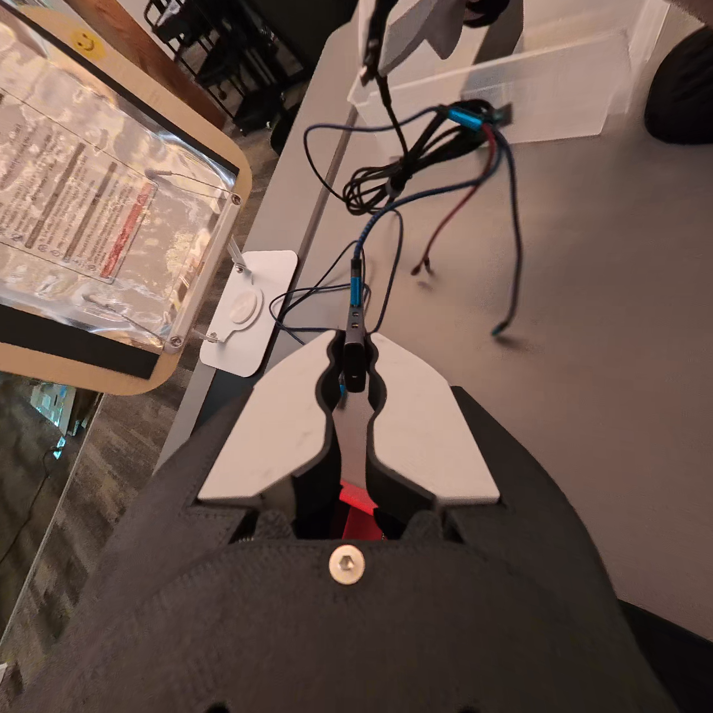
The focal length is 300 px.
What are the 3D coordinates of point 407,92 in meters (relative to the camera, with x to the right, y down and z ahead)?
(0.058, -0.303, 0.343)

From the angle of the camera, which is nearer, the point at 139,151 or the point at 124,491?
the point at 139,151

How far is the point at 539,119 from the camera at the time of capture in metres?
0.32

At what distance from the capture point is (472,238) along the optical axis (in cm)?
35.5

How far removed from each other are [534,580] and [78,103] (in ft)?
1.59

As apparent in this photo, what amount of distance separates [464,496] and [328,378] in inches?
2.08

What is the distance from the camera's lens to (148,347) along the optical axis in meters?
0.34

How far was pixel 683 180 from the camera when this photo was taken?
0.884 ft

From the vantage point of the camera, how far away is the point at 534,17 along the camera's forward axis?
38.7 centimetres

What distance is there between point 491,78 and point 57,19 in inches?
16.69

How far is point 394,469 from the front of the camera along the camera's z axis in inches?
2.73

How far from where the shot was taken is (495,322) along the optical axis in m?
0.32

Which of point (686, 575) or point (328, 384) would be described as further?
point (686, 575)

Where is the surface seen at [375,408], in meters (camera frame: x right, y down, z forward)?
(0.007, 0.018, 0.105)

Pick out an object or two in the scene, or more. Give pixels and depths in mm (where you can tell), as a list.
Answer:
- blue braided cable (357, 285)
- grey table (578, 308): 281 mm

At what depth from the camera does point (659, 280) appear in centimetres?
25.7

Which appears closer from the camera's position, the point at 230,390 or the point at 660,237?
the point at 660,237

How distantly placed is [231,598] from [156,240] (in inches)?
15.71
